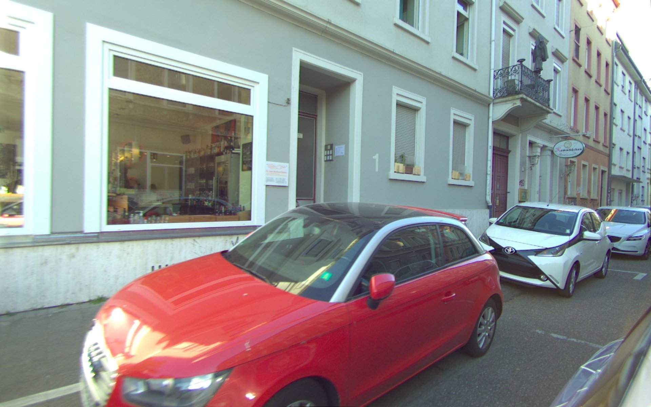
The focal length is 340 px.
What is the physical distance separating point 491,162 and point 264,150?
835 centimetres

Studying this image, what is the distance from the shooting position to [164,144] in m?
9.64

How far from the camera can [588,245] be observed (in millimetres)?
5882

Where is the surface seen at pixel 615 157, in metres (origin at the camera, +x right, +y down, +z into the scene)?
(19.41, -2.64, 22.18)

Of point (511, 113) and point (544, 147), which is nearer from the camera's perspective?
point (511, 113)

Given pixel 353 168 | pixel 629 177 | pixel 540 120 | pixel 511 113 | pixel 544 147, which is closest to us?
pixel 353 168

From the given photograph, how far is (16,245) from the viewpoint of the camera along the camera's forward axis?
3725 mm

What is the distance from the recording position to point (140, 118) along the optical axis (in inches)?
350

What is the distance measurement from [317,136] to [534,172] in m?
10.9

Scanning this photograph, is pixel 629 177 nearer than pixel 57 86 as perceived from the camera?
No

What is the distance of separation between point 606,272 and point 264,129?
7.45 meters

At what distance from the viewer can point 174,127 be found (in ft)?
32.2

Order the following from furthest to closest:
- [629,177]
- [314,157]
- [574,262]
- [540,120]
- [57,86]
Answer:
[629,177]
[540,120]
[314,157]
[574,262]
[57,86]

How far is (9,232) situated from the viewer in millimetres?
3778

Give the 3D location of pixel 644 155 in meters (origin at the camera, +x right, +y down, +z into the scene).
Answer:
(29.08, -3.79, 30.31)

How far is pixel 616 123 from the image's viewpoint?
2257 centimetres

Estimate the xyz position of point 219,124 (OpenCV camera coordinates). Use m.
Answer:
(-2.61, -1.85, 8.68)

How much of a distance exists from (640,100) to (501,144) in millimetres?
26571

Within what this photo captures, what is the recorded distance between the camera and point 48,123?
156 inches

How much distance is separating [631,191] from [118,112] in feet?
118

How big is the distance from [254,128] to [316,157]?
2695mm

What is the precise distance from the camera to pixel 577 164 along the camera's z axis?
15.6 meters

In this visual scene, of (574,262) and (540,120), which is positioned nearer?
(574,262)
